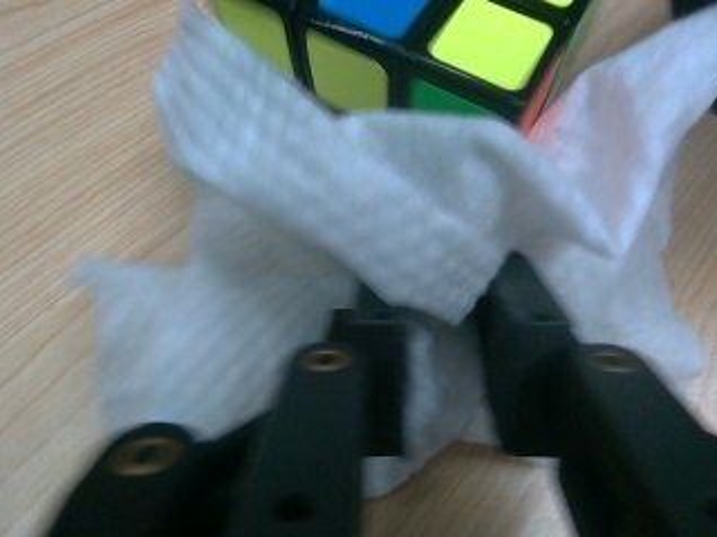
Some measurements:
Operator: What's the distance from my viewpoint to the surface at x=207, y=287? Answer in inches. Leave out the unit.
Robot: 4.1
Operator: camera to the surface at x=697, y=287 distance pls
Answer in inches. Leave out the unit.
Robot: 4.4
Operator: how far is the surface at x=63, y=446 from the surface at x=207, y=287 in real life
Answer in inches. Leave out the unit.
Robot: 1.7
Operator: Report the depth value at the surface at x=682, y=159. Answer in inches. Leave out the unit.
Robot: 4.9
Operator: Find the distance between the surface at x=424, y=506 and the camera. Answer in inches. Leave out the unit.
Robot: 3.8
Operator: I want to know how far the surface at x=424, y=506 is from the surface at x=682, y=159. Answer in inches. Leave out the unit.
Robot: 4.4
Operator: Checking: how far is the surface at x=323, y=276 from my camera right now? Answer in inches. Leave out the unit.
Robot: 4.0
